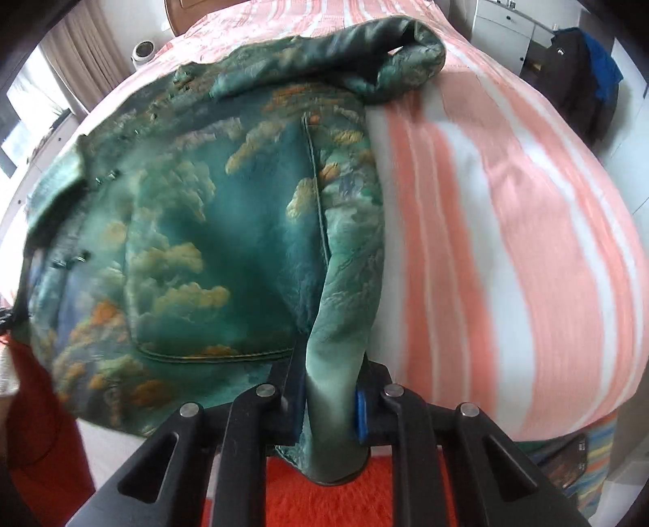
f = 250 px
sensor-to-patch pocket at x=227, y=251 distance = 153 millimetres
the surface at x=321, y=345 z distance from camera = 92 millimetres
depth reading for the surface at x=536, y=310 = 137 millimetres
